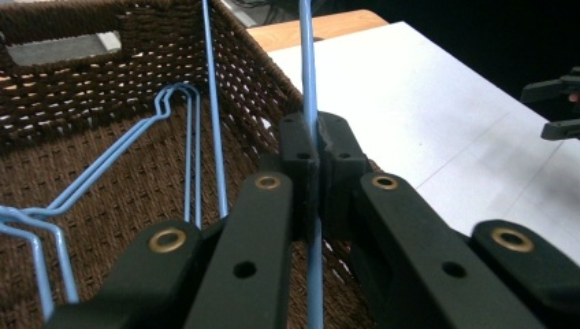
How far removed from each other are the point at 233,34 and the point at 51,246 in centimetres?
23.1

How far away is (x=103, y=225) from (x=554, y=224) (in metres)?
0.516

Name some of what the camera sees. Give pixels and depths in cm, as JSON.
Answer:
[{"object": "basket", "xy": [75, 82], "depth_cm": 27.2}]

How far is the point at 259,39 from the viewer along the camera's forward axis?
0.522 m

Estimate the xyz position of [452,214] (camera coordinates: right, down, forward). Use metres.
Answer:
(0.192, 0.059, 0.350)

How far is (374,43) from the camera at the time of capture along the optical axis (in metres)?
0.576

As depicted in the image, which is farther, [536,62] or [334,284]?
[536,62]

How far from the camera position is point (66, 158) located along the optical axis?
10.68 inches

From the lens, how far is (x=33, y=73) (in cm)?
24.4

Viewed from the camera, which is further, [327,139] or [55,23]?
[55,23]

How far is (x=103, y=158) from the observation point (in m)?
0.276

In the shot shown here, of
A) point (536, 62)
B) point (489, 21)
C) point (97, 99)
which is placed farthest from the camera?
point (489, 21)

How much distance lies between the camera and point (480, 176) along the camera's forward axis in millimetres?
406

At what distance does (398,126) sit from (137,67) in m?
0.342

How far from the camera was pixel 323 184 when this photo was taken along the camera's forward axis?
0.092 meters

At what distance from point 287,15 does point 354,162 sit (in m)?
2.051

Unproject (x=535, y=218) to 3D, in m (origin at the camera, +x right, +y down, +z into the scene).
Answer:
(0.316, 0.069, 0.379)

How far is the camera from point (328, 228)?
3.58 inches
